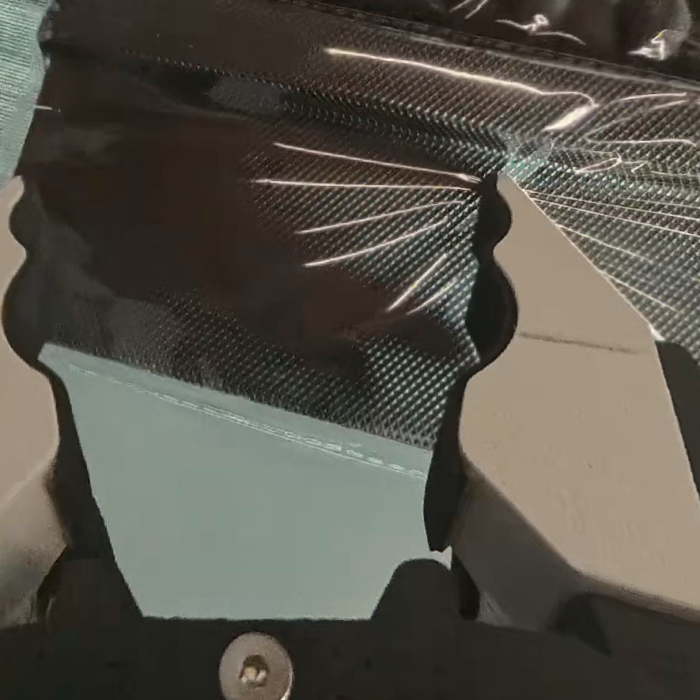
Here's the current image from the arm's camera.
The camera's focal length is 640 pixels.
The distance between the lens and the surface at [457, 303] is 155mm.
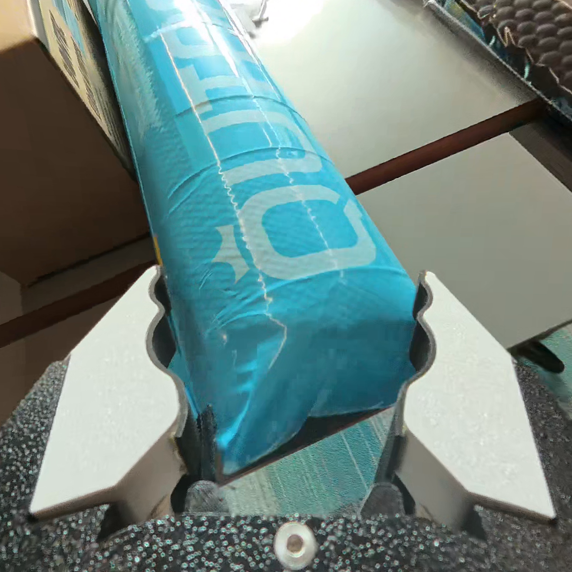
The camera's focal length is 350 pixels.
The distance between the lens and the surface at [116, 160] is 240mm.
